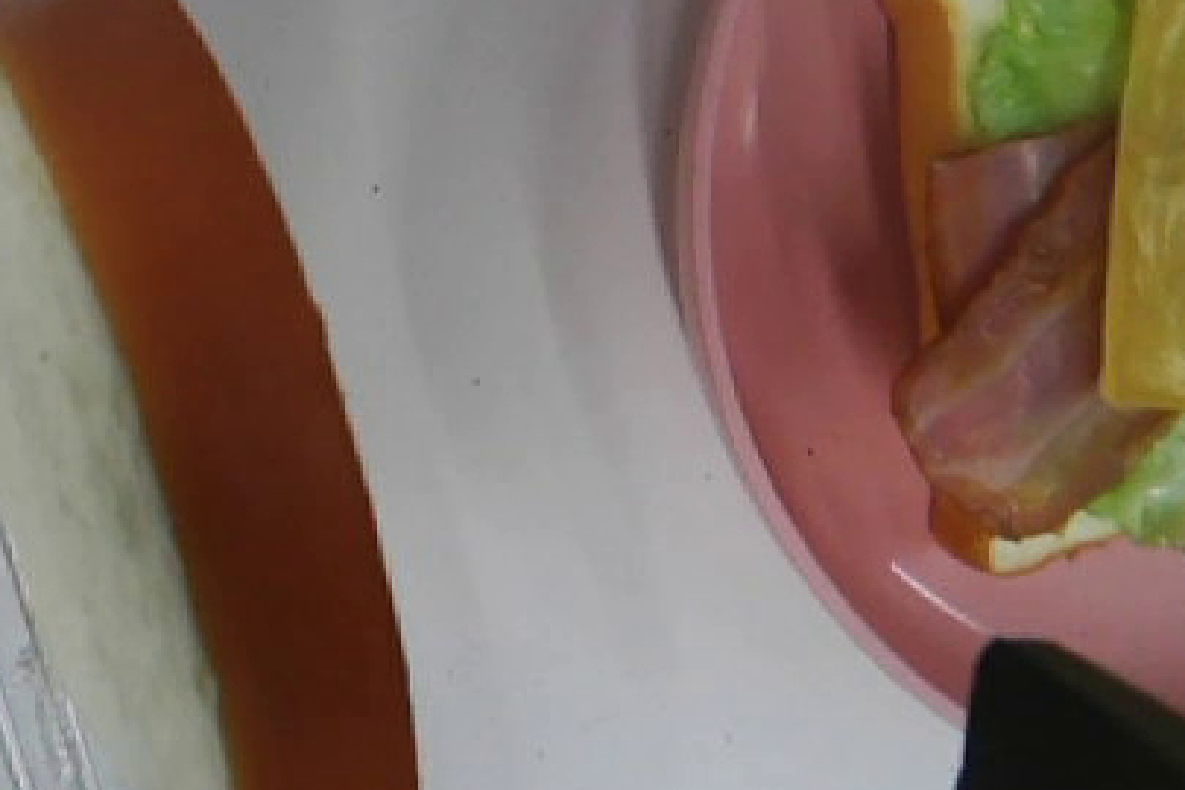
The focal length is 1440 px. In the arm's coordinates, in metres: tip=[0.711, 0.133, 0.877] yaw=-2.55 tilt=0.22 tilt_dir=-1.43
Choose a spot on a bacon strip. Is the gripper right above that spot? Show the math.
Bacon strip: at (1013, 434)
Going straight down, the gripper lands at: (363, 687)
Gap right in the picture ~ 0.115 m
Gap up in the picture ~ 0.005 m
Picture right, in the arm's axes = (cos(yaw), sin(yaw)) = (cos(-2.55), sin(-2.55)) = (-0.830, -0.558)
Picture up, in the arm's axes = (-sin(yaw), cos(yaw)) = (0.558, -0.830)
Move = gap right * picture right + gap up * picture up = 0.115 * (-0.830, -0.558) + 0.005 * (0.558, -0.830) = (-0.093, -0.068) m
Target = tip + move = (0.711, 0.133) + (-0.093, -0.068) = (0.618, 0.065) m
Length of the move = sqrt((-0.093)**2 + (-0.068)**2) = 0.115 m
Lined up (within 0.02 m)? 0.115 >= 0.02, so no
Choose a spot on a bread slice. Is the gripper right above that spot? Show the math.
Bread slice: at (115, 291)
Going straight down, the gripper lands at: (363, 687)
Gap right in the picture ~ -0.023 m
Gap up in the picture ~ 0.037 m
Picture right, in the arm's axes = (cos(yaw), sin(yaw)) = (cos(-2.55), sin(-2.55)) = (-0.830, -0.558)
Picture up, in the arm's axes = (-sin(yaw), cos(yaw)) = (0.558, -0.830)
Move = gap right * picture right + gap up * picture up = -0.023 * (-0.830, -0.558) + 0.037 * (0.558, -0.830) = (0.040, -0.018) m
Target = tip + move = (0.711, 0.133) + (0.040, -0.018) = (0.751, 0.115) m
Length of the move = sqrt(0.040**2 + (-0.018)**2) = 0.044 m
Lined up (within 0.02 m)? 0.044 >= 0.02, so no
